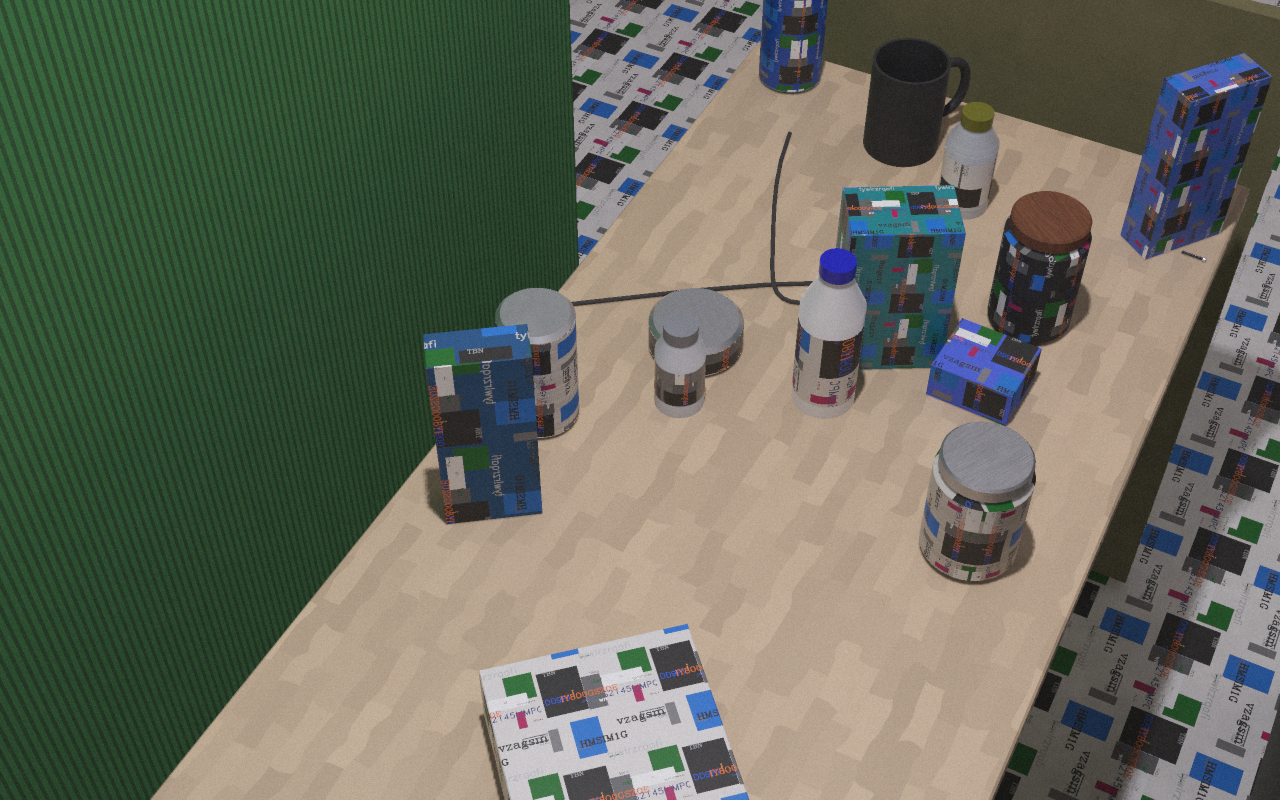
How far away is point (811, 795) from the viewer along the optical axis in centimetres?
121.5

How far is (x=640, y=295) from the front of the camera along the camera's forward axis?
5.127 feet

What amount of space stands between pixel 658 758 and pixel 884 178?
73.6cm

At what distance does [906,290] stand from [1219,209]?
1.223 feet

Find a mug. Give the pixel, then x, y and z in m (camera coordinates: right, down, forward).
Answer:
(910, 106), at (0.263, -0.286, 1.640)

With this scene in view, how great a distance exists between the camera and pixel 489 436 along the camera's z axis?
4.305ft

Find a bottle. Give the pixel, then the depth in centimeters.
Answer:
(829, 338), 139.1 centimeters

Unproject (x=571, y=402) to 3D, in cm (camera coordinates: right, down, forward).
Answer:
(-5.8, 0.2, 143.2)

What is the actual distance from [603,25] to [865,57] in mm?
1331

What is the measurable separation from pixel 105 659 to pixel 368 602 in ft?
1.181

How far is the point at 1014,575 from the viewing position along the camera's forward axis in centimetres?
134.9

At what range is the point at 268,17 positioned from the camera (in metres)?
1.433

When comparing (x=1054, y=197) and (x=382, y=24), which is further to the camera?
(x=382, y=24)

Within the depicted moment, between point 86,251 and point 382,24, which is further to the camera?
point 382,24

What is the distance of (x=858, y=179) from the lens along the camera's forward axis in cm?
168.2

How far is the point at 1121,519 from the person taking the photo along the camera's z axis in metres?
2.196

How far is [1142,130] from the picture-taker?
70.49 inches

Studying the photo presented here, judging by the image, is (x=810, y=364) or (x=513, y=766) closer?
(x=513, y=766)

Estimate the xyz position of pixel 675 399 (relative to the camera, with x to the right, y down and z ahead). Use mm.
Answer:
(30, 0, 1446)
